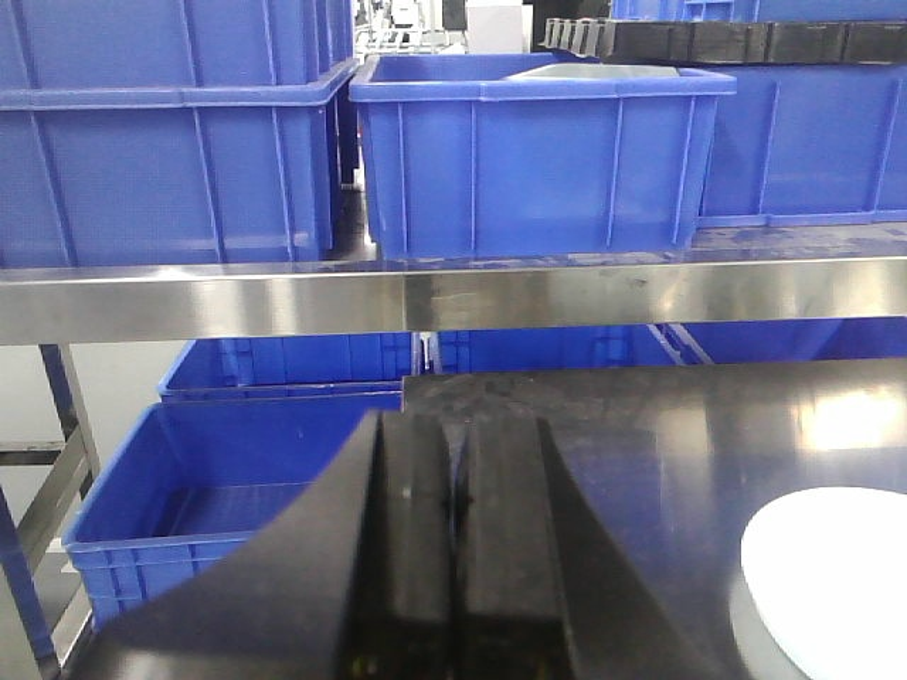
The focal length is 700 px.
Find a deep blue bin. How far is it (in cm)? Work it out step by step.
Location: (486, 166)
Edge pixels: (365, 156), (707, 153)
Apparent size = √((707 − 365)² + (156 − 153)²) = 342 px
Physical size ≈ 30.7 cm
Distance from the camera = focal length × physical size ÷ apparent size = 700 × 30.7 ÷ 342 = 62.8 cm
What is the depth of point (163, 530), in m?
1.135
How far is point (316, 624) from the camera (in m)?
0.061
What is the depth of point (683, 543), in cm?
43.8
